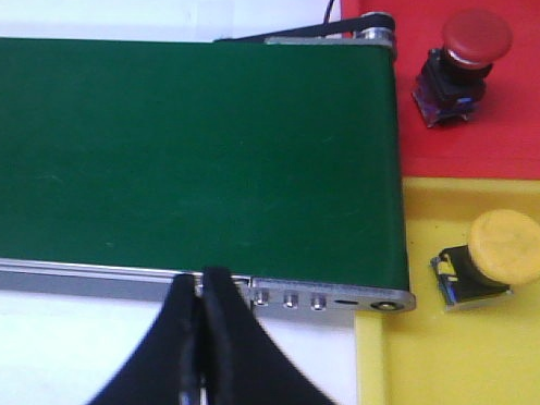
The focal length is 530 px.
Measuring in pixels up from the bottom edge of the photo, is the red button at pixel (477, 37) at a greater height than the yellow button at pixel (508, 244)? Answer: Yes
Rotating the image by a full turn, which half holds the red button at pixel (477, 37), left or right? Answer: Right
